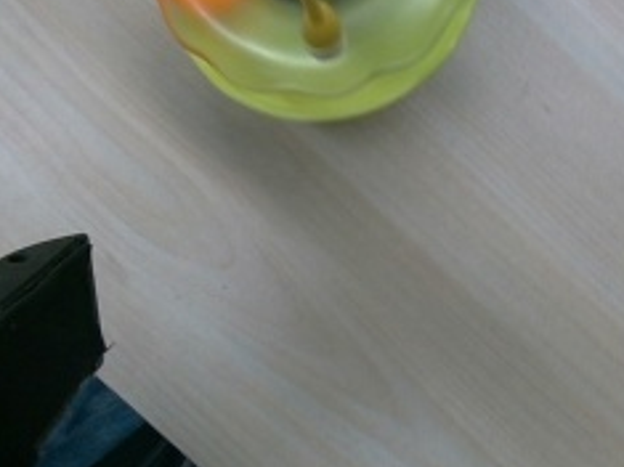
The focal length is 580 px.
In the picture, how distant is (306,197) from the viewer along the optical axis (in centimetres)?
19.5

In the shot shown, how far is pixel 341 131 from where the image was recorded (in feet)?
0.633

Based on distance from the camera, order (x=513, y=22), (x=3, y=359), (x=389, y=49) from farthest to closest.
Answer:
(x=513, y=22) > (x=389, y=49) > (x=3, y=359)

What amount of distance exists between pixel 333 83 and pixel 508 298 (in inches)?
3.86

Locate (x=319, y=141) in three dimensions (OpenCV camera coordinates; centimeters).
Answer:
(0.3, -3.1, 19.4)

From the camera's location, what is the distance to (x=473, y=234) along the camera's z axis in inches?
7.62

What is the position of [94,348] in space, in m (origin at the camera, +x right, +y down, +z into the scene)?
(-0.034, 0.018, 0.093)

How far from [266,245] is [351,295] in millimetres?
34

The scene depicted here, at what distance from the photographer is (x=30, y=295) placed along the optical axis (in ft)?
0.244

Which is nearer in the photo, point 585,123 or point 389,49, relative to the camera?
point 389,49

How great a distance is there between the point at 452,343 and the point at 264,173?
0.283ft

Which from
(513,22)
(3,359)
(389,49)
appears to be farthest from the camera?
(513,22)

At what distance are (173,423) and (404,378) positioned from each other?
0.082 metres

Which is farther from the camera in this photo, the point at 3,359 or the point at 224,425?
the point at 224,425

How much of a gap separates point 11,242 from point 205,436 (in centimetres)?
9.5

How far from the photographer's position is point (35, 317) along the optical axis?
0.248 ft

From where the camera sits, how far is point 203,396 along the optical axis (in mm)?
203

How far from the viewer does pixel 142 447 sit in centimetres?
30.0

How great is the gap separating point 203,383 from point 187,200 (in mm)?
64

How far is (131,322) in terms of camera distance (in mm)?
202

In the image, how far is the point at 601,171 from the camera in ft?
0.624

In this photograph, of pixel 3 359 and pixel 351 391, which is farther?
pixel 351 391

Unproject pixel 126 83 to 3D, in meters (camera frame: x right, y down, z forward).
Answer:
(-0.063, -0.051, 0.195)
